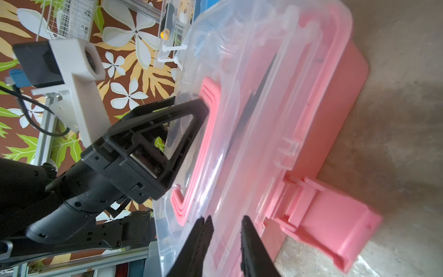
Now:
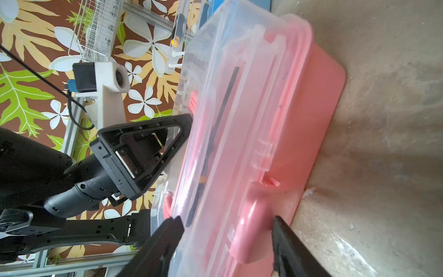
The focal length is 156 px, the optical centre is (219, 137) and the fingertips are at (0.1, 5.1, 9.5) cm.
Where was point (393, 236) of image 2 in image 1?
[396, 245]
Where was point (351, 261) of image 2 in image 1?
[355, 265]
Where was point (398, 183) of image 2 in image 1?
[401, 196]
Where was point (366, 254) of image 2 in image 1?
[370, 260]
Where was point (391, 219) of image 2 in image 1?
[394, 228]
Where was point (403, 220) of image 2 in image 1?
[405, 230]
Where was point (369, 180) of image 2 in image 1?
[374, 191]
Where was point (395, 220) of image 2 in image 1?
[398, 229]
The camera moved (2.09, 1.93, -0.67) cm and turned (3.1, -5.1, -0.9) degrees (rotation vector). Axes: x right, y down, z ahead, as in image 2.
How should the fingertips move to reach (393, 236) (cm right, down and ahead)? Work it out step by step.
Same point in image 1: (396, 245)
Lens distortion: small
Corrected for the turn = (396, 245) rotated by (-3.1, 5.1, 0.9) degrees = (439, 276)
Parallax in x = 439 - 393 = 46 px
Pixels from centre = 439 - 219 = 220 px
Depth = (focal length · move right - pixels from centre · move ahead) / parallax = (156 · 2.09 - 220 · (-0.67)) / 46 = (326.04 - (-147.4)) / 46 = 473.44 / 46 = 10.3 cm
Right of the camera ≈ 11.5 cm
Down from the camera ≈ 6.1 cm
From the fingertips = (right, down, depth) - fingertips = (11.5, 6.1, 10.3) - (0.1, 5.1, 9.5) = (11.4, 1.0, 0.8) cm
Would the fingertips close on that exact spot? no
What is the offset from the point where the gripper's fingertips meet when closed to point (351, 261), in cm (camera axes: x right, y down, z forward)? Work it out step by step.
Same point in image 1: (355, 265)
Lens distortion: small
Corrected for the turn = (355, 265) rotated by (-3.1, 5.1, 0.9) degrees = (387, 295)
Parallax in x = 387 - 351 = 36 px
Pixels from centre = 387 - 219 = 168 px
Depth = (focal length · move right - pixels from centre · move ahead) / parallax = (156 · 2.09 - 168 · (-0.67)) / 36 = (326.04 - (-112.56)) / 36 = 438.6 / 36 = 12.2 cm
Right of the camera ≈ 10.4 cm
Down from the camera ≈ 9.0 cm
From the fingertips = (right, down, depth) - fingertips = (10.4, 9.0, 12.2) - (0.1, 5.1, 9.5) = (10.3, 3.9, 2.7) cm
Would the fingertips close on that exact spot? no
